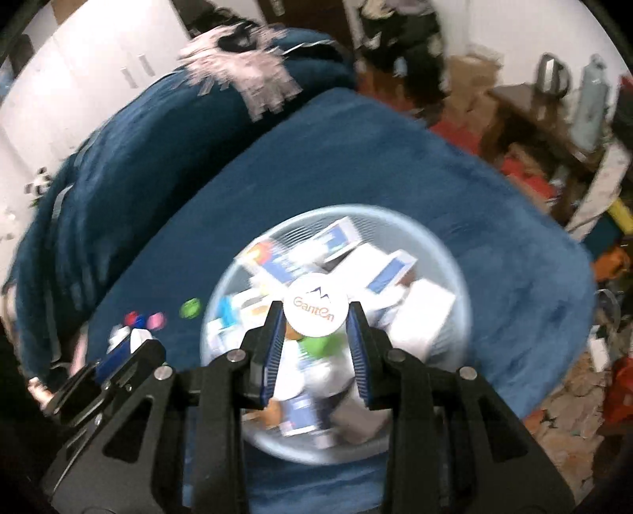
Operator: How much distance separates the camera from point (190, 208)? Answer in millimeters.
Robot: 532 millimeters
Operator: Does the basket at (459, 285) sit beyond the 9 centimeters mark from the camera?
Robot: yep
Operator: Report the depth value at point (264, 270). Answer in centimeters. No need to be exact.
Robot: 24 centimeters
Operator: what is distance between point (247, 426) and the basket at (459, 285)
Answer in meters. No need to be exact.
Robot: 0.22 meters
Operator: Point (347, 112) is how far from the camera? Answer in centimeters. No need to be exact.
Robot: 55 centimeters
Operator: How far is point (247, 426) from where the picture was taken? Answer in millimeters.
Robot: 169 millimeters
